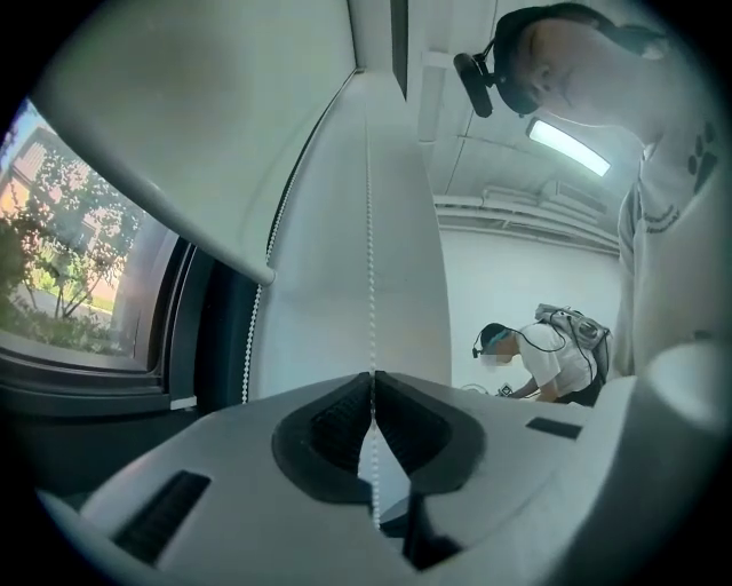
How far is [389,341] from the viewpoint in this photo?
169 mm

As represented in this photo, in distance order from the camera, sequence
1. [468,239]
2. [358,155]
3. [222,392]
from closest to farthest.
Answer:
[222,392]
[358,155]
[468,239]

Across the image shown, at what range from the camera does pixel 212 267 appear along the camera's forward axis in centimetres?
15.6

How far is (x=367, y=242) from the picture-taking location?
8.05 inches

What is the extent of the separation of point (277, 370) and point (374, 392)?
0.434 ft

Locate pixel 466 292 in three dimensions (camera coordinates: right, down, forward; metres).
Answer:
(1.023, 0.010, 1.652)

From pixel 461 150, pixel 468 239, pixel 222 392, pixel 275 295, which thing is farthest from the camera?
pixel 468 239

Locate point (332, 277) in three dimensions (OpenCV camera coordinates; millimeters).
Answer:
(-41, -16, 196)

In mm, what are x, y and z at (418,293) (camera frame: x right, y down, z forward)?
(54, 2, 180)

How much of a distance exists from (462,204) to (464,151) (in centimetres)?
52.2

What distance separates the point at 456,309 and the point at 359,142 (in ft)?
5.484

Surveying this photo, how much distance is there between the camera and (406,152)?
251mm

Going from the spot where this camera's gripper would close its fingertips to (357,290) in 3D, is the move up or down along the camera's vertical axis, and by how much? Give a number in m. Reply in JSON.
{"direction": "up", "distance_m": 0.055}

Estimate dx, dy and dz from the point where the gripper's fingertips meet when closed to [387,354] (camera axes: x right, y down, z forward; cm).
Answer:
(1.2, 0.9, 5.6)

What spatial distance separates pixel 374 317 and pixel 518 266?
7.969 feet

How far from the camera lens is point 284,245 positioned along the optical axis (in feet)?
0.712

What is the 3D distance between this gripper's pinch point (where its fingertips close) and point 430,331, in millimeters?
81

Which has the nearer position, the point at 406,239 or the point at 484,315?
the point at 406,239

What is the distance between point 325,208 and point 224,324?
0.195 m

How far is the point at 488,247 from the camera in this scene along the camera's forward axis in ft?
5.955

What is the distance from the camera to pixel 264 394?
0.164 m

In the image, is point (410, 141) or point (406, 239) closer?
point (406, 239)

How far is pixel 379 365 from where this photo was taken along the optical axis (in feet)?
0.535

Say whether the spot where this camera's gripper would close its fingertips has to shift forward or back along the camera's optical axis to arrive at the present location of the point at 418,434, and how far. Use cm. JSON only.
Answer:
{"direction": "back", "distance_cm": 4.4}

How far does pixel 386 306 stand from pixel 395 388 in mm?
104

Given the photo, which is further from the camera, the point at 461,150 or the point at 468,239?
the point at 468,239

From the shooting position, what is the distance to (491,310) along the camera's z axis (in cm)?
156.8
